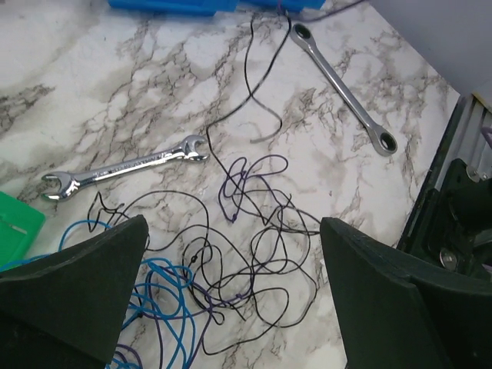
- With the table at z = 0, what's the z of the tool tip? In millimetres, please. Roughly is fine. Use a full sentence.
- To bring its tips level with the table, the hand must descend 130 mm.
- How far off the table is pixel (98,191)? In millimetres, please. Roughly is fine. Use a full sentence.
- Relative to the table, the height of pixel (98,191) is 0 mm.
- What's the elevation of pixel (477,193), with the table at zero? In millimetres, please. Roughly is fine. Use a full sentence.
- Relative to the table, the height of pixel (477,193) is 49 mm.
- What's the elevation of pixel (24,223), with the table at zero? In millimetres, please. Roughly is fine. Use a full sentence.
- Relative to the table, the height of pixel (24,223) is 38 mm.
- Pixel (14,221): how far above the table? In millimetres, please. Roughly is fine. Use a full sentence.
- Pixel (14,221) is 43 mm above the table.
